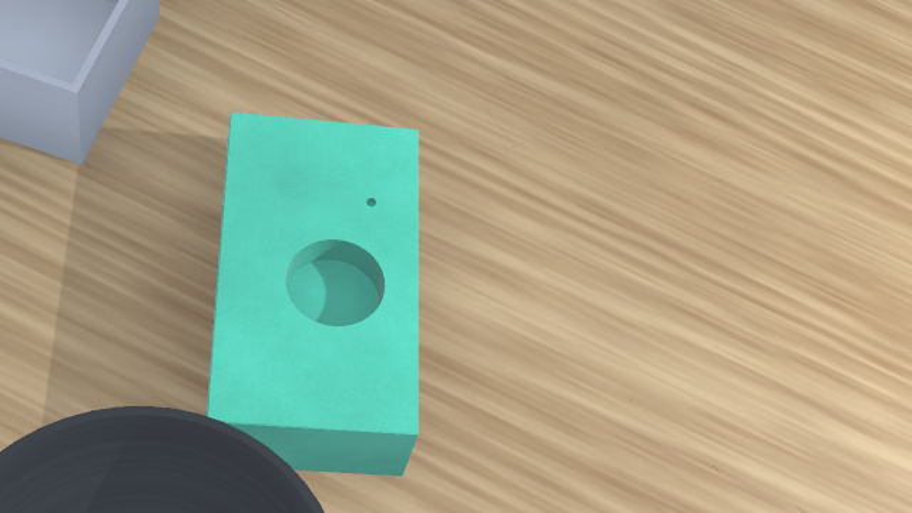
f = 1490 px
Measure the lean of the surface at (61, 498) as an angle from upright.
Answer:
31°.
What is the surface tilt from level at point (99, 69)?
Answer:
89°.
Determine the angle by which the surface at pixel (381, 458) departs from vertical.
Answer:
0°.
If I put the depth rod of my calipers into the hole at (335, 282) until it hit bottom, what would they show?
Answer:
0.6 in.
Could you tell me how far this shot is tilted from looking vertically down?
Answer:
32°.
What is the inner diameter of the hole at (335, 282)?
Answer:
1.5 in.
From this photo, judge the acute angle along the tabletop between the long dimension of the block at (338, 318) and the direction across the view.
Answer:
89°.
